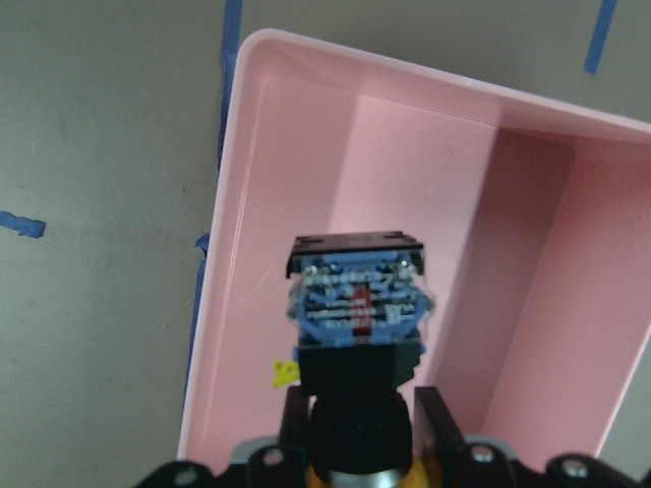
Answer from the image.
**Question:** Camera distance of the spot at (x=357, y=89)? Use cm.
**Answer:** 29.2 centimetres

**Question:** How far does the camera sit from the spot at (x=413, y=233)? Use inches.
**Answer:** 12.9 inches

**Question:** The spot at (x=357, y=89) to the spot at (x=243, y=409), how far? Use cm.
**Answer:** 23.5 centimetres

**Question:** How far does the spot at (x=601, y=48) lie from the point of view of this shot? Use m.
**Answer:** 0.313 metres

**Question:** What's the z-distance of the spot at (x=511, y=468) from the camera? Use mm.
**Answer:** 108 millimetres

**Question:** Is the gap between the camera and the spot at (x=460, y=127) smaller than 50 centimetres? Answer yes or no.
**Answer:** yes

